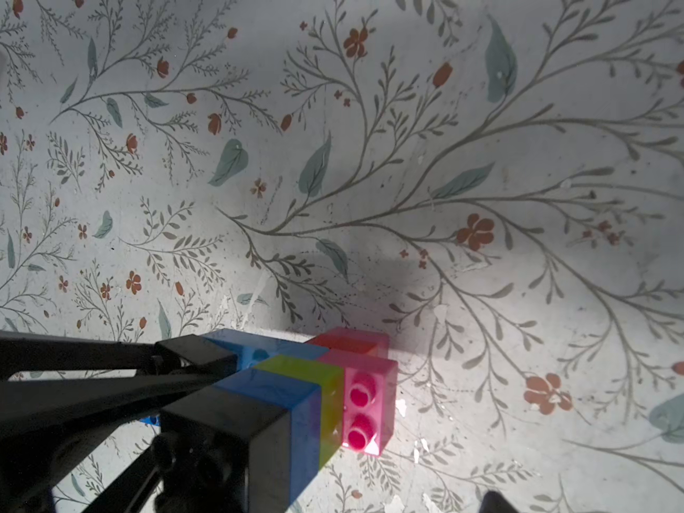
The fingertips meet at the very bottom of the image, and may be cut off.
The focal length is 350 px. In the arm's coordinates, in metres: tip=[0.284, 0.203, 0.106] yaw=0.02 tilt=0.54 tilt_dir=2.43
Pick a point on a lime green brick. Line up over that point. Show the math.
Lime green brick: at (317, 373)
Spot straight below the gripper: (398, 428)
Gap right in the picture ≈ -0.025 m
Gap up in the picture ≈ 0.024 m
Picture right, in the arm's axes = (cos(yaw), sin(yaw)) = (cos(0.02), sin(0.02)) = (1.000, 0.020)
Picture up, in the arm's axes = (-sin(yaw), cos(yaw)) = (-0.020, 1.000)
Move = gap right × picture right + gap up × picture up = -0.025 × (1.000, 0.020) + 0.024 × (-0.020, 1.000) = (-0.025, 0.024) m
Target = tip + move = (0.284, 0.203) + (-0.025, 0.024) = (0.259, 0.227) m
Distance to move = √((-0.025)² + 0.024²) = 0.035 m
Lined up already (within 0.02 m)? 0.035 ≥ 0.02, so no
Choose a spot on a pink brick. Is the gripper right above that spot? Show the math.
Pink brick: at (370, 373)
Spot straight below the gripper: (398, 428)
Gap right in the picture ≈ -0.010 m
Gap up in the picture ≈ 0.023 m
Picture right, in the arm's axes = (cos(yaw), sin(yaw)) = (cos(0.02), sin(0.02)) = (1.000, 0.020)
Picture up, in the arm's axes = (-sin(yaw), cos(yaw)) = (-0.020, 1.000)
Move = gap right × picture right + gap up × picture up = -0.010 × (1.000, 0.020) + 0.023 × (-0.020, 1.000) = (-0.010, 0.023) m
Target = tip + move = (0.284, 0.203) + (-0.010, 0.023) = (0.274, 0.226) m
Distance to move = √((-0.010)² + 0.023²) = 0.025 m
Lined up (within 0.02 m)? 0.025 ≥ 0.02, so no
